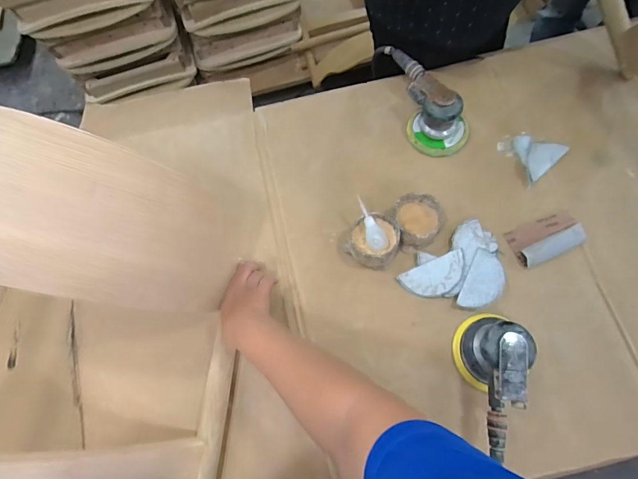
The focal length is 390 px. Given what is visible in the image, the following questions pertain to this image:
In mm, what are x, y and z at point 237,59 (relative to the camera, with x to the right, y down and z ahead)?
(-319, -709, 1527)

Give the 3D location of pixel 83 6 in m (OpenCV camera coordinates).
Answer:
(-0.695, -0.688, 1.149)

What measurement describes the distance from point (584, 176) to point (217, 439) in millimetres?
781

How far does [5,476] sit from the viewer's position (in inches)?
16.68

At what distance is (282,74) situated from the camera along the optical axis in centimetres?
160.5

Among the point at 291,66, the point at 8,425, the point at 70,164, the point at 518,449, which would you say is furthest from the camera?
the point at 291,66

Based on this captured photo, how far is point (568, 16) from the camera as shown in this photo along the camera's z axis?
1258mm

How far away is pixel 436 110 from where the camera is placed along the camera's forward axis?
679mm

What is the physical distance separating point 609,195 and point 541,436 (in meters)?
0.435

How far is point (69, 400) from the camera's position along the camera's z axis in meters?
0.618

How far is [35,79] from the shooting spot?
181.9 centimetres

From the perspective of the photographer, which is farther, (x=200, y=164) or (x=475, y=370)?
(x=200, y=164)

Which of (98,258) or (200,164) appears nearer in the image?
(98,258)

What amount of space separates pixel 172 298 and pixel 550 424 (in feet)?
1.886

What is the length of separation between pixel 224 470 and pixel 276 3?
4.739 ft

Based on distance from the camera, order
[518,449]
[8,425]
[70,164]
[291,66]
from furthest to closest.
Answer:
[291,66], [8,425], [518,449], [70,164]

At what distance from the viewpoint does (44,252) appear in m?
0.399

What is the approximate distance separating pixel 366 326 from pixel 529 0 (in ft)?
6.503

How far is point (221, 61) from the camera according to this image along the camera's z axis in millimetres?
1512

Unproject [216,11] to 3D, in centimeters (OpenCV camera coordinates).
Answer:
(-35.4, -78.7, 133.7)

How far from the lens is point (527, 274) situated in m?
0.646

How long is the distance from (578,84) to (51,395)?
43.90 inches

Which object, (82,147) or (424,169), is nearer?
(82,147)
